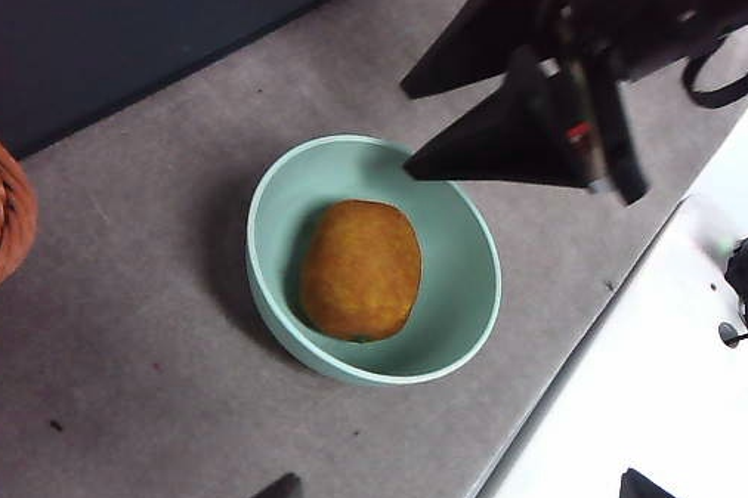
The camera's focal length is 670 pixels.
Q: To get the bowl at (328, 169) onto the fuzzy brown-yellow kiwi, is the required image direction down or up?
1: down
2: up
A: 1
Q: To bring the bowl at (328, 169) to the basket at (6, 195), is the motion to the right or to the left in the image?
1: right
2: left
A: 2
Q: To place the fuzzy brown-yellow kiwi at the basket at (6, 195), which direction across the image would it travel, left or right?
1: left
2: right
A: 1
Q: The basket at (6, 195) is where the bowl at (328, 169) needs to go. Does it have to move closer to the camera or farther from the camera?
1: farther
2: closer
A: 2
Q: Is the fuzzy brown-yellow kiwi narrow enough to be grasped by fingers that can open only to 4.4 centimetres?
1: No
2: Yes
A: 1
